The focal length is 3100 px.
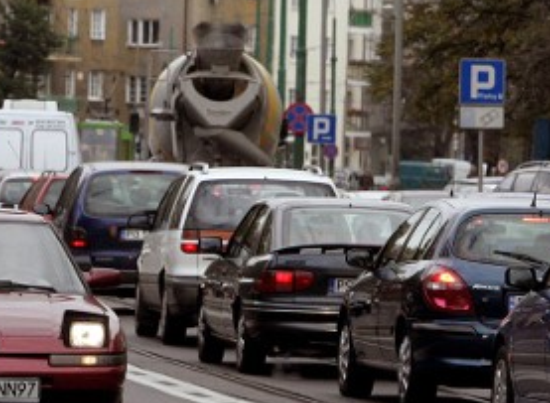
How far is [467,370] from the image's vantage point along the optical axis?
21.6 metres

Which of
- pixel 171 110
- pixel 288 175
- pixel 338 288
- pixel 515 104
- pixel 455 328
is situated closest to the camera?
pixel 455 328

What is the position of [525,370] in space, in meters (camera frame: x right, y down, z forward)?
(1.52, 1.03, 18.95)

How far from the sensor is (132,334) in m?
33.9

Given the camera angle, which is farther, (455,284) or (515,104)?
(515,104)

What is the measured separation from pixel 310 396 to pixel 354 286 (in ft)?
3.26

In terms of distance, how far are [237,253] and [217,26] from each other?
76.3 ft

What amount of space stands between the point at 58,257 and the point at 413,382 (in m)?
4.39

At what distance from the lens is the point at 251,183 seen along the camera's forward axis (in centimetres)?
3141

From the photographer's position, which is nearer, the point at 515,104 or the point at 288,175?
the point at 288,175

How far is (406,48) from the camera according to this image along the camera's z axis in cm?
7601

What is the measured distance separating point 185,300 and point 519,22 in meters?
39.1

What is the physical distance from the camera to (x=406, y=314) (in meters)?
21.8

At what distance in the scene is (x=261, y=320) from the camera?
2578 centimetres

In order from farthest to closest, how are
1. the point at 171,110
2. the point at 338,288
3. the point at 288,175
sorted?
the point at 171,110 > the point at 288,175 > the point at 338,288

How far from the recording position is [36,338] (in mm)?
17402

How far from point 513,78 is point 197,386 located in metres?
41.2

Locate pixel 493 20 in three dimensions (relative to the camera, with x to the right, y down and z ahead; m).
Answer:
(4.95, -4.09, 70.42)

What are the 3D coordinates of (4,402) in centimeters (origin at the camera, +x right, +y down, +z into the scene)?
(-152, 113, 1746)

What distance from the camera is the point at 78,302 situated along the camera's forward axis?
17921 millimetres

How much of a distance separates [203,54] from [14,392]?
33.4 meters

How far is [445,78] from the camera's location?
72162mm

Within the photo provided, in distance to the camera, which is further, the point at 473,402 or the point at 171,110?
the point at 171,110
